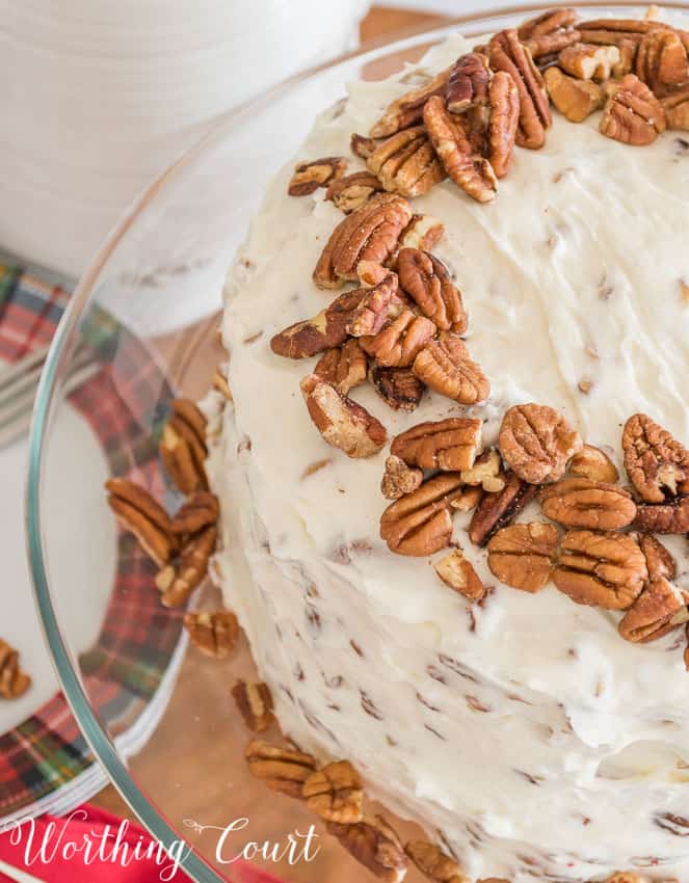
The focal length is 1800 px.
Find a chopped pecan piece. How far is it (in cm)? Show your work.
Position in the image: (525, 87)
Edge pixels: (504, 30), (541, 146)
Size in the image = sqrt((541 - 504)^2 + (146 - 30)^2) = 122 px
Physical size ≈ 3.1 cm
Distance = focal length * physical size / size in the image = 1800 * 3.1 / 122 = 45.7 cm
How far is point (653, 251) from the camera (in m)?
0.434
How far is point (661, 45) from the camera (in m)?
0.458
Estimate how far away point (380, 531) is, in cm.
41.4
